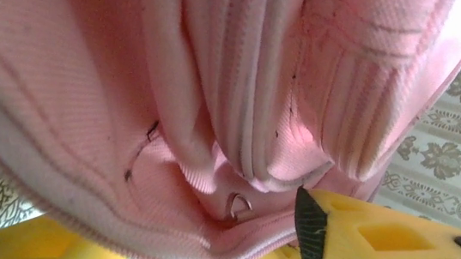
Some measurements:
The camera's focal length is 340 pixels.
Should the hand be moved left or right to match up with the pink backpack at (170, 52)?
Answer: left
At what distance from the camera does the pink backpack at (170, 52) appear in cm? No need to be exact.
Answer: 7 cm
